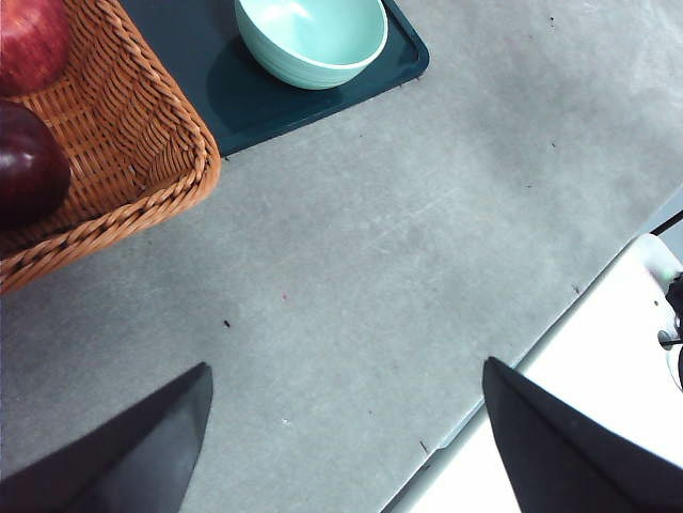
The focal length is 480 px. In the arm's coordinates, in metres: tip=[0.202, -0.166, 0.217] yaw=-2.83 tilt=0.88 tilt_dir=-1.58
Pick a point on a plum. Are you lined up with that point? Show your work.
Plum: pixel (26, 161)
Going straight down, the gripper lands at: (236, 448)
Gap right in the image ≈ -0.124 m
Gap up in the image ≈ 0.121 m
Image right, in the arm's axes = (cos(yaw), sin(yaw)) = (cos(-2.83), sin(-2.83)) = (-0.952, -0.307)
Image up, in the arm's axes = (-sin(yaw), cos(yaw)) = (0.307, -0.952)
Move = gap right × image right + gap up × image up = -0.124 × (-0.952, -0.307) + 0.121 × (0.307, -0.952) = (0.155, -0.077) m
New position = tip + move = (0.202, -0.166) + (0.155, -0.077) = (0.357, -0.243) m
Length of the move = √(0.155² + (-0.077)²) = 0.173 m
Lined up (within 0.02 m)? 0.173 ≥ 0.02, so no
